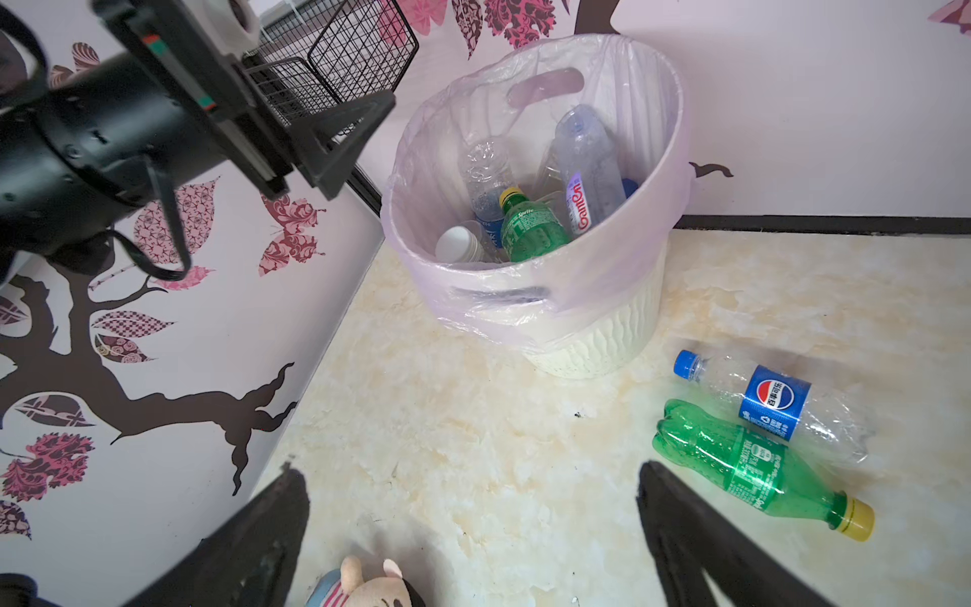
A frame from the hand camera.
If we want the gripper closer to the cap at (854, 527), do we nudge it right or left?
1) left
2) right
2

Which way do we move the green bottle at (750, 464) to line it up with the gripper, right or left in the photo?
1) right
2) left
2

For the gripper to avoid the cap at (854, 527), is the correct image-space direction down or up?
1) up
2) down
1

